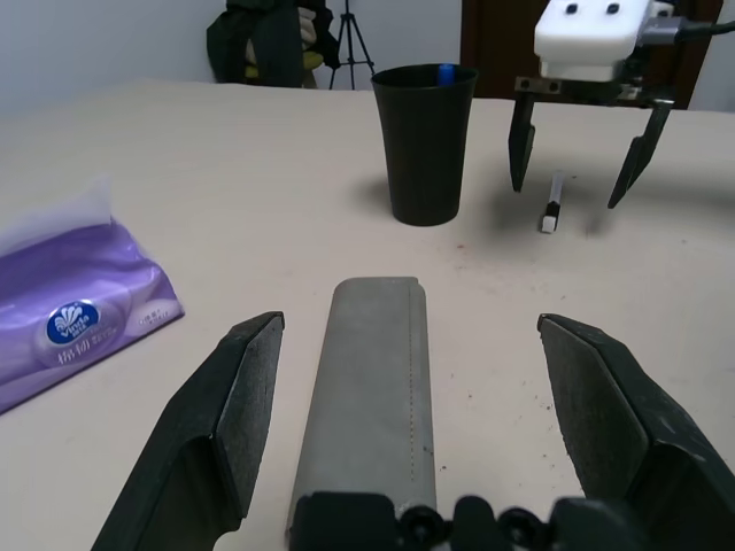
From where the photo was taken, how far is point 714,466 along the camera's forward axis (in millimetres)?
66

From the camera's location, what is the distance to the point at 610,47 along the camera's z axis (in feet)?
0.784

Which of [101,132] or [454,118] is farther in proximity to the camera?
[101,132]

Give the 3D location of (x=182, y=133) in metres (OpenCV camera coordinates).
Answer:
(-0.273, -0.211, 0.654)

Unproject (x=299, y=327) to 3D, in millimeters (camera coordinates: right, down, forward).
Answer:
(-44, 32, 289)

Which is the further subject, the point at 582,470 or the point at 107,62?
the point at 107,62

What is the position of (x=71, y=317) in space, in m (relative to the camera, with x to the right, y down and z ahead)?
(-0.167, 0.023, 0.250)

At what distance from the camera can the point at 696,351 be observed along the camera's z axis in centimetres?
24.6

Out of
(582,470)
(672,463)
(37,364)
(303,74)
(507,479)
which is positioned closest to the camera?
(672,463)

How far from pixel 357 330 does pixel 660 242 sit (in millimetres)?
248

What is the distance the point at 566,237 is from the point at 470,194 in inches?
4.10

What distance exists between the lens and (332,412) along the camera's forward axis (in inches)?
8.02

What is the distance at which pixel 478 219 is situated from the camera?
38.4cm

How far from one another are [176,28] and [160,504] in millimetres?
1839

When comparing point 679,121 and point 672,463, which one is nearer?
point 672,463

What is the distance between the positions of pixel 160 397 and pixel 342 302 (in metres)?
0.116

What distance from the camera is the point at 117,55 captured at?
1389 millimetres

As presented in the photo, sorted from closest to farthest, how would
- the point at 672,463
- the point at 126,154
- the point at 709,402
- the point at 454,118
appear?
the point at 672,463
the point at 709,402
the point at 454,118
the point at 126,154

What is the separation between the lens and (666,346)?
251 millimetres

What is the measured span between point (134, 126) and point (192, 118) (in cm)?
9.0

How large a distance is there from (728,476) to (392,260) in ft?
0.934

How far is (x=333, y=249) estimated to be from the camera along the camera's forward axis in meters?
0.363

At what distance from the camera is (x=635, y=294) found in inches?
11.38
